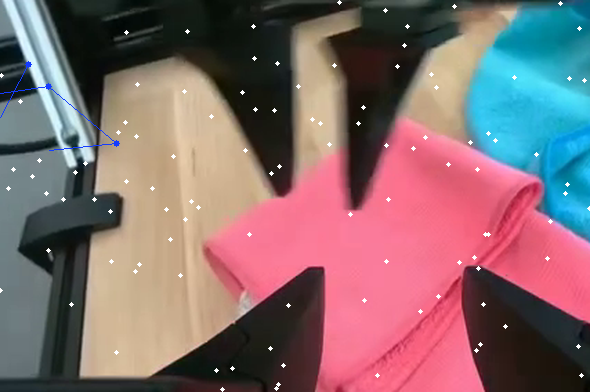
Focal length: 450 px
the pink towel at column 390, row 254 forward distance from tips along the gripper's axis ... 0.102 meters
